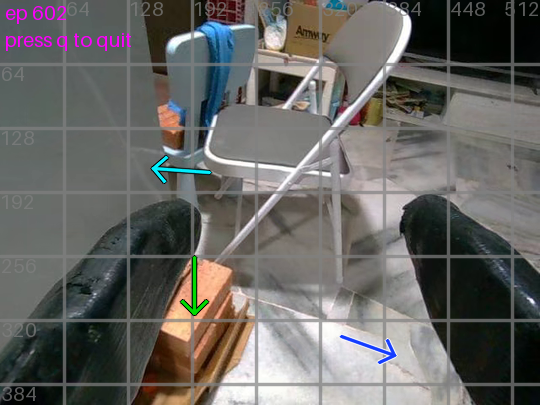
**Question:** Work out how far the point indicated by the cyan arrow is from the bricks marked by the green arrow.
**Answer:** Roughly 32.3 cm.

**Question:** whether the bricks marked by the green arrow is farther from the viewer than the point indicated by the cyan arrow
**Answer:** Yes.

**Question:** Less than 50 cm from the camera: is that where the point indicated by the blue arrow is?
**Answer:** No.

